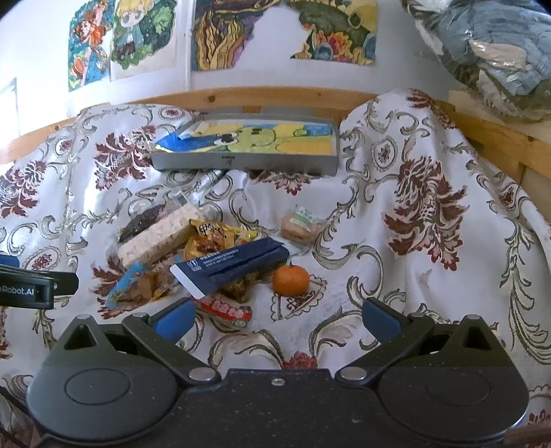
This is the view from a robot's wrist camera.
the point at x=94, y=262 or the point at x=343, y=180 nearer to camera

the point at x=94, y=262

Which is closer to the camera if you compare the point at x=120, y=314 and the point at x=370, y=245?

the point at x=120, y=314

Say how far the point at x=216, y=180 is from the point at x=309, y=120. No need to be exact.

308 millimetres

If you measured from the camera, would the point at x=216, y=180 or the point at x=309, y=120 be closer?

the point at x=216, y=180

How far does the camera sit from the point at x=360, y=214? No need to be exact.

360 millimetres

how far apart the point at x=120, y=314 and the point at x=370, y=245
No need to be exact.

270 millimetres

How far off is the point at x=360, y=214 from the point at x=343, y=180? No need to be exact.

67 millimetres

